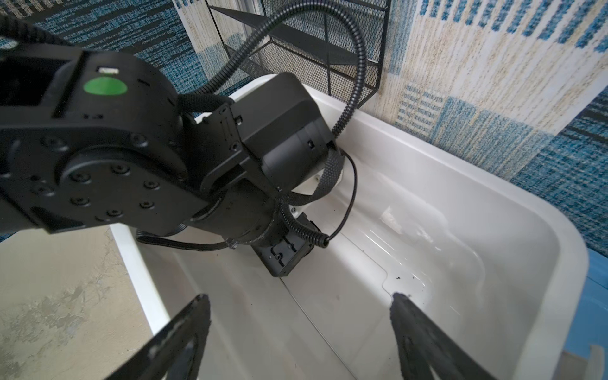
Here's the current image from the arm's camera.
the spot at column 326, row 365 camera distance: 24.8 centimetres.
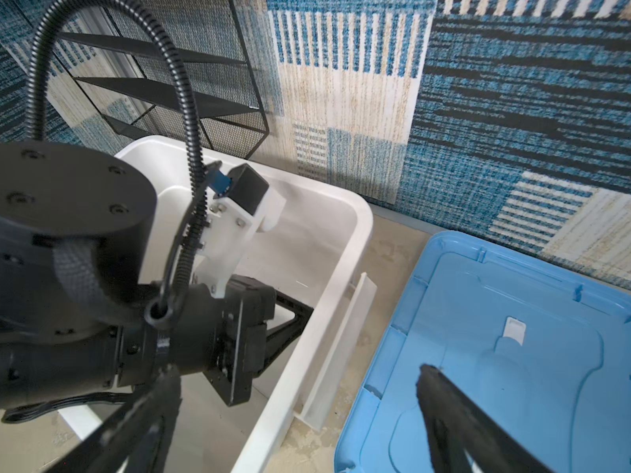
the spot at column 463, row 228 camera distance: 43.9 centimetres.
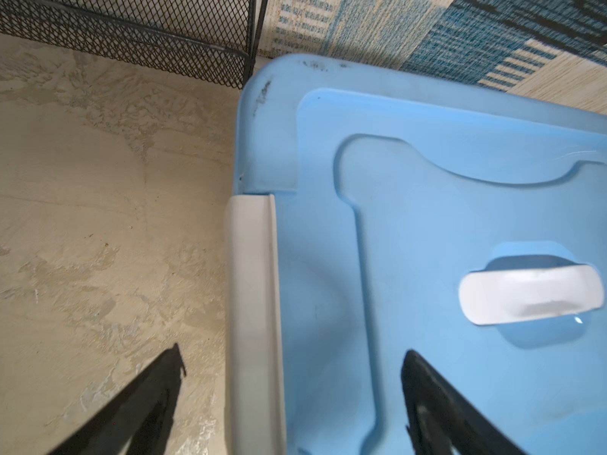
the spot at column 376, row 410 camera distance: 10.9 centimetres.
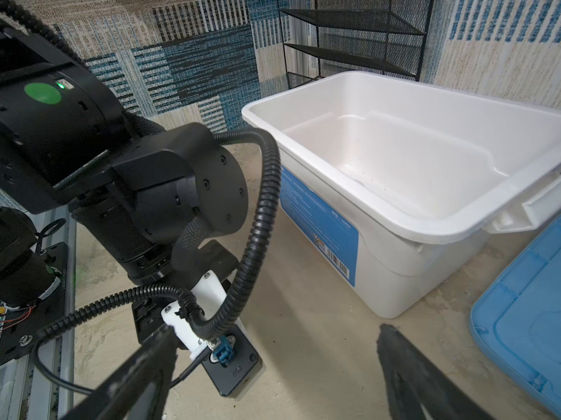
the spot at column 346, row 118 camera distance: 46.5 centimetres.
